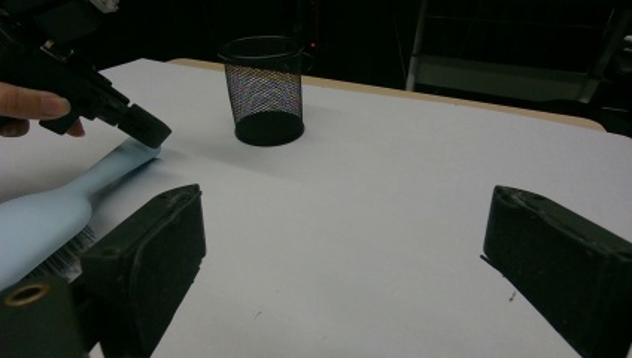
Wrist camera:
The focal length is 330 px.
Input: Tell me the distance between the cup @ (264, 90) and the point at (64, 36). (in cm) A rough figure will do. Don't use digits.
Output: sixteen centimetres
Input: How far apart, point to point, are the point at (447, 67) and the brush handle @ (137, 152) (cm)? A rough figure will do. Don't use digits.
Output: one hundred sixty-two centimetres
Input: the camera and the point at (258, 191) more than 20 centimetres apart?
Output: yep
